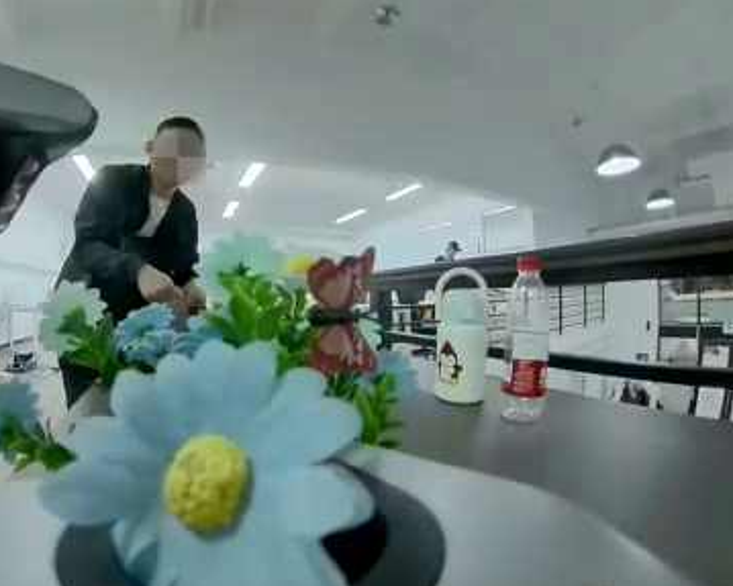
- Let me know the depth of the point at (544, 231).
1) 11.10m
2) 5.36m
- 2)
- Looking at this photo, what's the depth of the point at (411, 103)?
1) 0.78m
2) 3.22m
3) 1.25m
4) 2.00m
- 2)
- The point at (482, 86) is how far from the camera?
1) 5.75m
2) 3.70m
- 2)
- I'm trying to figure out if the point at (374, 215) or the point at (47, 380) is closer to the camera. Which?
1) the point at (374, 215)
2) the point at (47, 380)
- 2)
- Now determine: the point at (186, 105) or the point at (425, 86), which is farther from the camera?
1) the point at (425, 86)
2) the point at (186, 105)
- 1)
